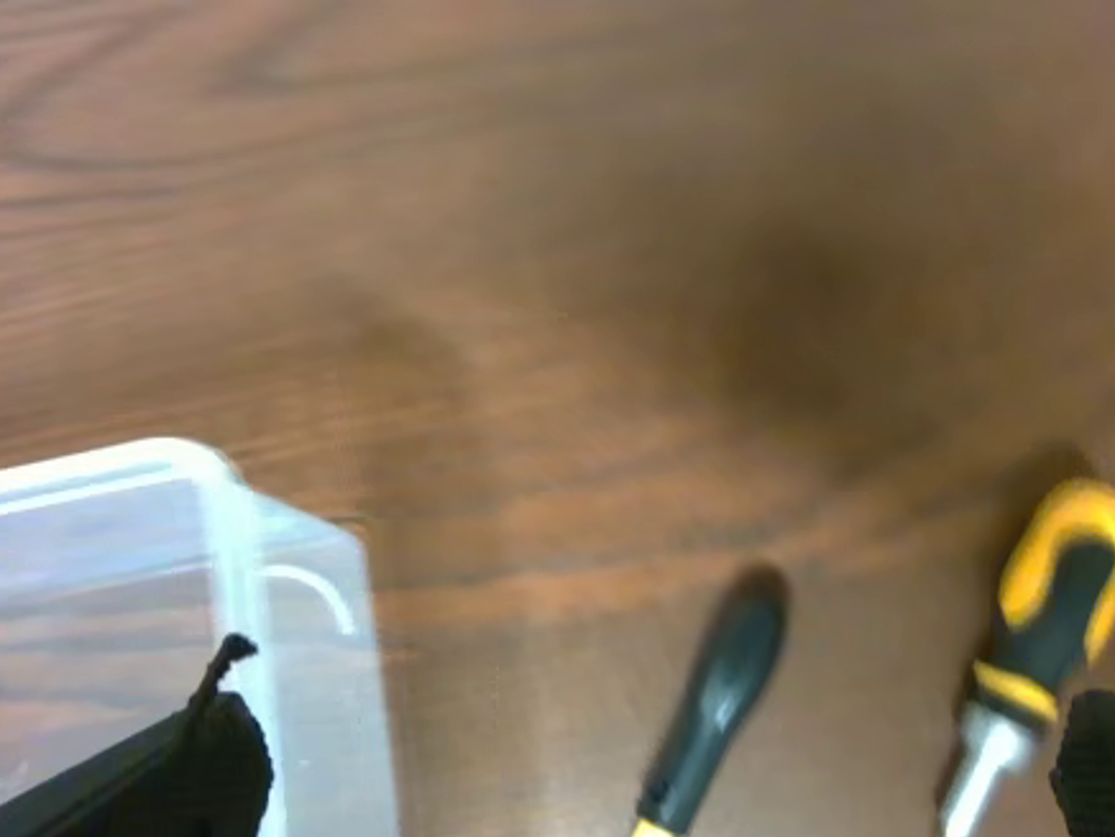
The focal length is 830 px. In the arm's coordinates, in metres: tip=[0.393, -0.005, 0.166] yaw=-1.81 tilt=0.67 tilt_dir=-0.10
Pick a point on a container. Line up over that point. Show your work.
Container: pixel (57, 577)
Spot straight below the gripper: (717, 697)
Offset right in the image ≈ -0.233 m
Offset up in the image ≈ 0.038 m
Image right, in the arm's axes = (cos(yaw), sin(yaw)) = (cos(-1.81), sin(-1.81)) = (-0.237, -0.972)
Image up, in the arm's axes = (-sin(yaw), cos(yaw)) = (0.972, -0.237)
Move = offset right × image right + offset up × image up = -0.233 × (-0.237, -0.972) + 0.038 × (0.972, -0.237) = (0.092, 0.217) m
New position = tip + move = (0.393, -0.005) + (0.092, 0.217) = (0.485, 0.212) m
Distance to move = √(0.092² + 0.217²) = 0.236 m
Lined up before moving (within 0.02 m)? 0.236 ≥ 0.02, so no
